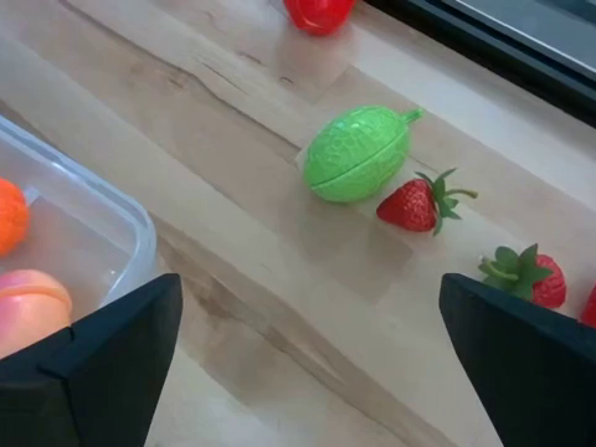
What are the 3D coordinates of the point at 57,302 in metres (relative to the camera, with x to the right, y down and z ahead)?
(-0.133, 0.044, 0.219)

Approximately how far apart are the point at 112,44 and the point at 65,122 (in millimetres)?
73

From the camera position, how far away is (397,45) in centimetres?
29.6

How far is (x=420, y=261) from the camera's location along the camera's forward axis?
0.813 ft

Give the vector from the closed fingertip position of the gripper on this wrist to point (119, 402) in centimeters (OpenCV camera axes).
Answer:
(-3.9, 1.4, -3.8)

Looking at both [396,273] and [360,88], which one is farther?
[360,88]

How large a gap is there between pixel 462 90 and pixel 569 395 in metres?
0.26

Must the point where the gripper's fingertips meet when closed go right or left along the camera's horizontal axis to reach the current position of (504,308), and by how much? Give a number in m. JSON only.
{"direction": "right", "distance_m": 0.036}

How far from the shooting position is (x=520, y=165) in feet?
0.87

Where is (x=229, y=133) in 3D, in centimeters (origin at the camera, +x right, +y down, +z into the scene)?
(-4.8, -6.2, 27.9)

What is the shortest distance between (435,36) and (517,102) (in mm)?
74

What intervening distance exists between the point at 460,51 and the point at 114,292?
0.898 feet

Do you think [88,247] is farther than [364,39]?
No

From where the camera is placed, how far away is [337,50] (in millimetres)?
297

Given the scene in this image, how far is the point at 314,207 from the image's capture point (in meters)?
0.26

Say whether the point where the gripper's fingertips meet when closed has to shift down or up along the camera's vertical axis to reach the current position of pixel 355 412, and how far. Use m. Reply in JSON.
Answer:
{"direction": "down", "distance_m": 0.086}

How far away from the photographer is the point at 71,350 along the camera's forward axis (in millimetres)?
63

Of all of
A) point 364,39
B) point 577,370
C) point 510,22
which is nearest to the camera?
point 577,370

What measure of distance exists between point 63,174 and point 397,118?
189mm

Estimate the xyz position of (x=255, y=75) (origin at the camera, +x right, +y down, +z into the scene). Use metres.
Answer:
(-0.031, -0.108, 0.293)

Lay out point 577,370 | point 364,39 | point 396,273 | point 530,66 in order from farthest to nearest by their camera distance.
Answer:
1. point 364,39
2. point 530,66
3. point 396,273
4. point 577,370

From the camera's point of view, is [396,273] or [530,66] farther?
[530,66]

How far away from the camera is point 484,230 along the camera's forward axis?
0.25 metres

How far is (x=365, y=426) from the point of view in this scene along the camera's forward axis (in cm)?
22.1

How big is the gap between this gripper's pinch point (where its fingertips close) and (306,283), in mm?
138

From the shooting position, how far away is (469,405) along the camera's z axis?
22.3 centimetres

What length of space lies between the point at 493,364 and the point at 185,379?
0.19 metres
